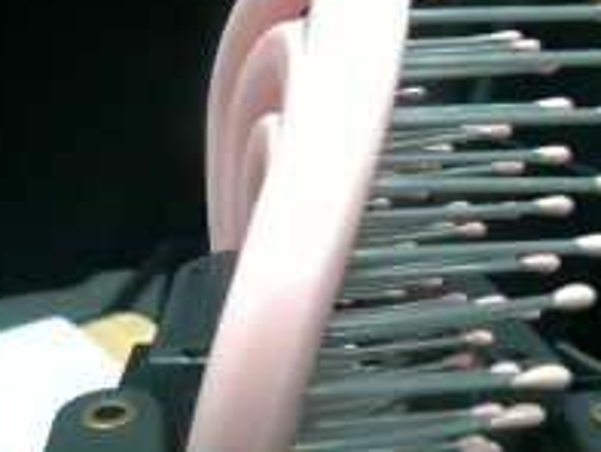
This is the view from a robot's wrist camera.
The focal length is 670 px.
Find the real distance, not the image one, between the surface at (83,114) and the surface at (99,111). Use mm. Roughly 37 mm.
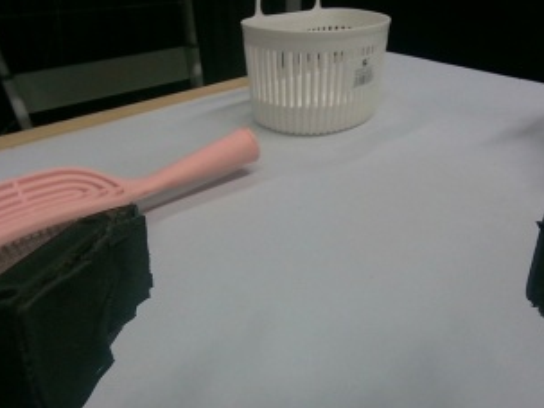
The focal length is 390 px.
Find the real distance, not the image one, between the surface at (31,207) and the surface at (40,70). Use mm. Roughly 1676 mm.
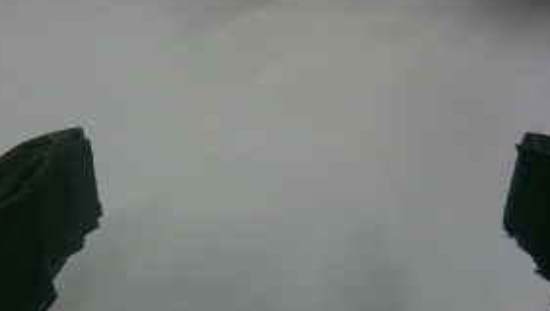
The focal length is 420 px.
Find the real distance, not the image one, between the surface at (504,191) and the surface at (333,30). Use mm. Roughly 143 mm.
